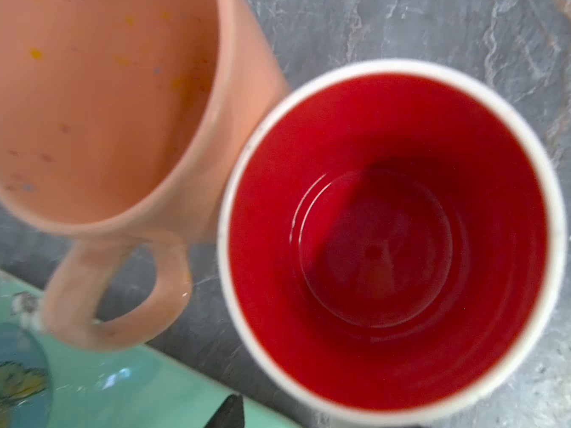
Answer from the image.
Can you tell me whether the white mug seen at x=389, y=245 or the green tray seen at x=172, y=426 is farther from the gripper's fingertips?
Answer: the green tray
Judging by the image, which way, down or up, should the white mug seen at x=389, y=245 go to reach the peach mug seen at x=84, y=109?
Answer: up
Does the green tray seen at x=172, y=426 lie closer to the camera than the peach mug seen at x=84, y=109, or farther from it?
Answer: farther
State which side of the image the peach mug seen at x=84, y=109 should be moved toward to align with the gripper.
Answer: right
